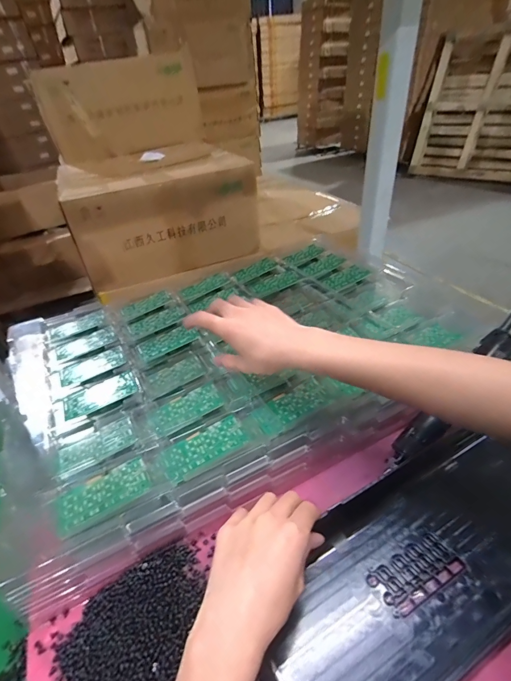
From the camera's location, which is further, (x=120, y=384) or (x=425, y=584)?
(x=120, y=384)

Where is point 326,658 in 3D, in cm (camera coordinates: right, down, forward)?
(5.6, 25.5, 27.7)

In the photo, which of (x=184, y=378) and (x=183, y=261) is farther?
(x=183, y=261)

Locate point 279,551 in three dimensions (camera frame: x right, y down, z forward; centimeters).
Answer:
(1.8, 16.3, 26.9)

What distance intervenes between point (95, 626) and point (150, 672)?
0.206 feet

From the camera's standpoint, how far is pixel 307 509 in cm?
31.0

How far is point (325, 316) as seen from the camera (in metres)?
0.583

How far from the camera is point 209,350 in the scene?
0.533 meters

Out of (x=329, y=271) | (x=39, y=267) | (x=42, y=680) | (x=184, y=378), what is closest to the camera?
(x=42, y=680)

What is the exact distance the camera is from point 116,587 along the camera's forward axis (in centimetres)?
31.9

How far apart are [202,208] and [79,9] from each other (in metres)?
1.991

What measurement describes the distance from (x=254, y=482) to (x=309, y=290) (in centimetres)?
39.3

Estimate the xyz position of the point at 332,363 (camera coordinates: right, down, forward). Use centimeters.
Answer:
(7.5, 2.3, 35.1)

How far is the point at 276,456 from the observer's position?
0.367 m

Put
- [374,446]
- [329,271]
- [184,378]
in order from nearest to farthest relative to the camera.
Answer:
[374,446], [184,378], [329,271]

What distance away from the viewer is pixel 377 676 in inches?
10.52

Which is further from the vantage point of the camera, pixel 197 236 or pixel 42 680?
pixel 197 236

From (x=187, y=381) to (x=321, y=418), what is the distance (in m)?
0.188

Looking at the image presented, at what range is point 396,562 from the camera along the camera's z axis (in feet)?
1.080

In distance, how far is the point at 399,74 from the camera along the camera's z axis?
57.5 centimetres

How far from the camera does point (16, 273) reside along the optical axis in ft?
6.973

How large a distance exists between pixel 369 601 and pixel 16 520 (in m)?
0.343

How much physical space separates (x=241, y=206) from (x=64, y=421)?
2.887 feet
